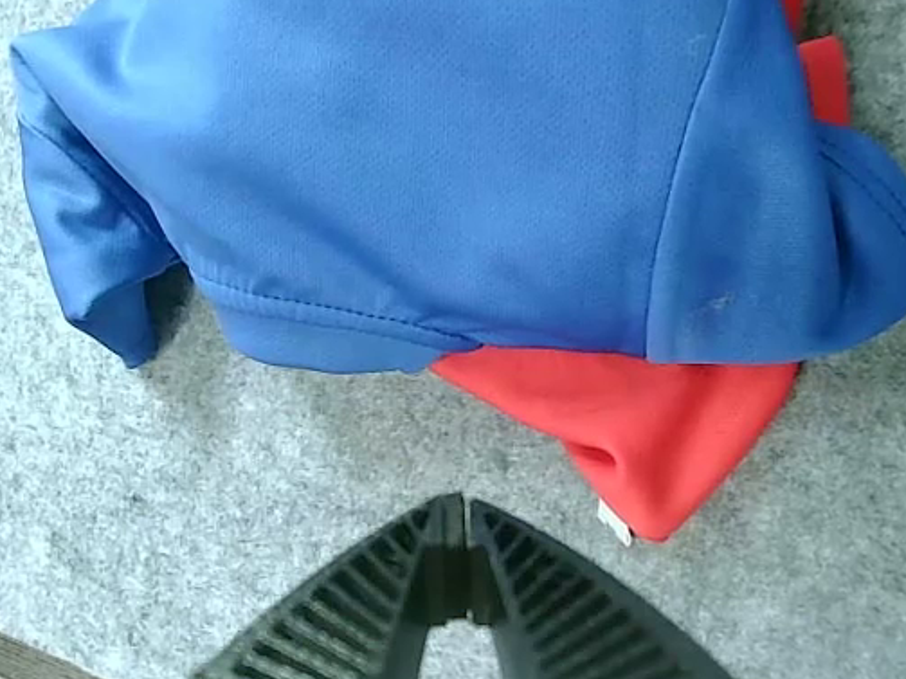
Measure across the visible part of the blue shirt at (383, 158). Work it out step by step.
Physical size ~ 26.9 cm
Edges: (24, 158), (892, 158)
Size in pixels = 892 - 24 = 868 px
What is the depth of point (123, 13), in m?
0.250
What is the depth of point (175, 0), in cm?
21.6
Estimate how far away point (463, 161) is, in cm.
19.9
